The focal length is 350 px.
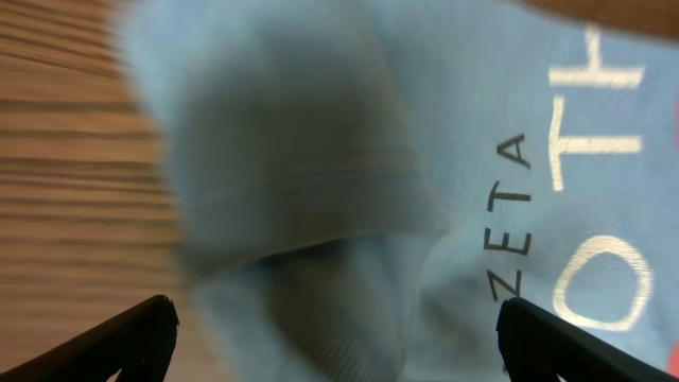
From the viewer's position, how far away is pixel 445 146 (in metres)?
0.137

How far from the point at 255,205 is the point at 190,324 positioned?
2.22 inches

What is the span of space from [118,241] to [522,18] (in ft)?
0.590

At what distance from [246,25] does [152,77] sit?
0.040m

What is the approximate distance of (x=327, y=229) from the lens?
5.36 inches

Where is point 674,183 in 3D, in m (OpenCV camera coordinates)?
(0.141, -0.003, 0.143)

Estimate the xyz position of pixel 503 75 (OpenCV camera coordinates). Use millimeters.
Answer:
(66, -45, 135)

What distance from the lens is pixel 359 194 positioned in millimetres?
136

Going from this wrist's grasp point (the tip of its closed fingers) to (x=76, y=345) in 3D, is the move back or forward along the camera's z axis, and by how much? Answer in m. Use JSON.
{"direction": "back", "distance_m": 0.031}

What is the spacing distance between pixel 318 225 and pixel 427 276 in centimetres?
5.0

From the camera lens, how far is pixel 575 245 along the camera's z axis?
0.142m

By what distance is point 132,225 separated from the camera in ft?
0.435

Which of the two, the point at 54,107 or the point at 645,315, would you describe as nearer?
the point at 54,107

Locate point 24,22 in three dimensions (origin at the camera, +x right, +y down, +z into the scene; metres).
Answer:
(-0.110, -0.059, 0.121)

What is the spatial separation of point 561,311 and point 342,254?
0.318 ft

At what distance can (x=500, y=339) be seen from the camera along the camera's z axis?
9.5 centimetres

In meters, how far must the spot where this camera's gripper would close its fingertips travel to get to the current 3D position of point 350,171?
0.058

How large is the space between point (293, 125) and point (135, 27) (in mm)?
66

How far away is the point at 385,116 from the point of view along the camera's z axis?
0.134 meters

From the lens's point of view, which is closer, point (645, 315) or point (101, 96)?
point (101, 96)

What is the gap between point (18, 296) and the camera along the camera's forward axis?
133mm

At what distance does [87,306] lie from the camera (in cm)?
13.5

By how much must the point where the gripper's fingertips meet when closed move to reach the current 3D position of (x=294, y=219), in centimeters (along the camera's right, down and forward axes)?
(-1.6, -2.3, 4.0)

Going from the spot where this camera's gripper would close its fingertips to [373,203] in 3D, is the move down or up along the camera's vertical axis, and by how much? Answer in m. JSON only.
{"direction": "up", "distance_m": 0.029}
